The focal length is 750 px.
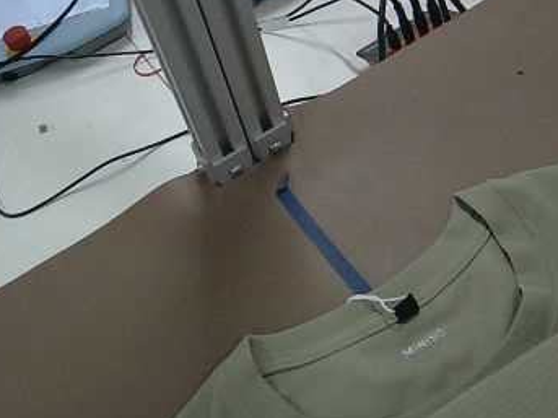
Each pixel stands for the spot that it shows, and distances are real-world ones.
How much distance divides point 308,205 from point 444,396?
6.11 inches

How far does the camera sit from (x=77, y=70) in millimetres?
827

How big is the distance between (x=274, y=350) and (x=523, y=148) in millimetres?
207

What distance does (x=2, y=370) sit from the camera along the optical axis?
0.474 m

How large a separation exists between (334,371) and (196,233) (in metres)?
0.140

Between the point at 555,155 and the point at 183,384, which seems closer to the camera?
the point at 183,384

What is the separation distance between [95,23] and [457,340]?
1.888 feet

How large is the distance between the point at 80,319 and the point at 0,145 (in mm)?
363

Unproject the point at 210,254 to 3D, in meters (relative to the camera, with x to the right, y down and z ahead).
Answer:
(-0.045, 0.030, 0.496)

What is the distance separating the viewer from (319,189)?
0.510m

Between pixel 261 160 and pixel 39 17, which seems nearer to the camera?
pixel 261 160

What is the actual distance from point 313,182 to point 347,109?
0.070 meters

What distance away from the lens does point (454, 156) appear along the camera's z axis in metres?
0.504

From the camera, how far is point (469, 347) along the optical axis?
421 mm

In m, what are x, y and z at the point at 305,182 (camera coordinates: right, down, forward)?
(0.017, -0.018, 0.516)

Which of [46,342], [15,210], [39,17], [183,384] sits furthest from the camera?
[39,17]

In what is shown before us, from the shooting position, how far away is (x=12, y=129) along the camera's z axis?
79.0 centimetres

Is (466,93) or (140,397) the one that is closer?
(140,397)

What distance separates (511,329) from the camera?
1.386ft

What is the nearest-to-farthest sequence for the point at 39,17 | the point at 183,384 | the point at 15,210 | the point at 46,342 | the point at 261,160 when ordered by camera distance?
the point at 183,384 → the point at 46,342 → the point at 261,160 → the point at 15,210 → the point at 39,17

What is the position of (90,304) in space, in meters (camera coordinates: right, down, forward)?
(-0.125, 0.064, 0.492)

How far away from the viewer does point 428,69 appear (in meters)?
0.558

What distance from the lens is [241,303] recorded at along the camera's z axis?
0.468 meters
